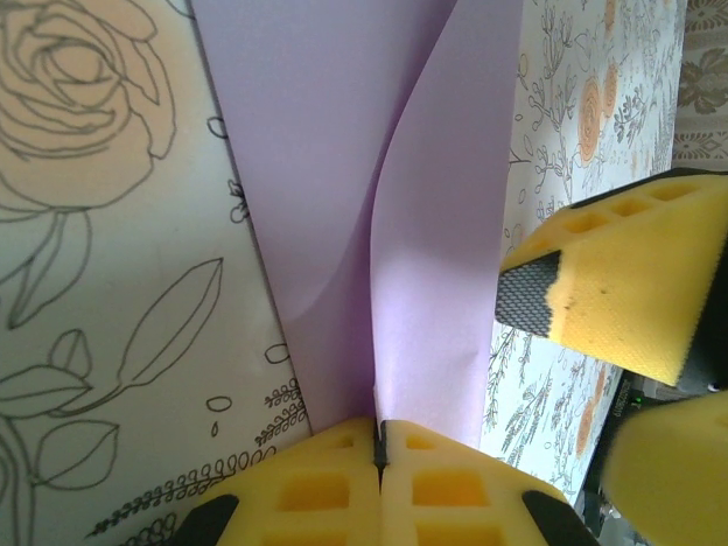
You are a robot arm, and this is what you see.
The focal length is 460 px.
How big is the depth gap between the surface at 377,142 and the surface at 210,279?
2.1 cm

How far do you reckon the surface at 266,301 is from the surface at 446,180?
5.1 cm

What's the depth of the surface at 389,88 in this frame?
8.6 cm

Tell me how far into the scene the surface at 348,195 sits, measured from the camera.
8.3 cm

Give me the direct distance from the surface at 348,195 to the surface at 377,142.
1.3 cm

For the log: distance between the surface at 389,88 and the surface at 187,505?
7.9 cm

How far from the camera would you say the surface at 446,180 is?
10.2 cm

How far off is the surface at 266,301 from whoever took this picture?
7.4 cm

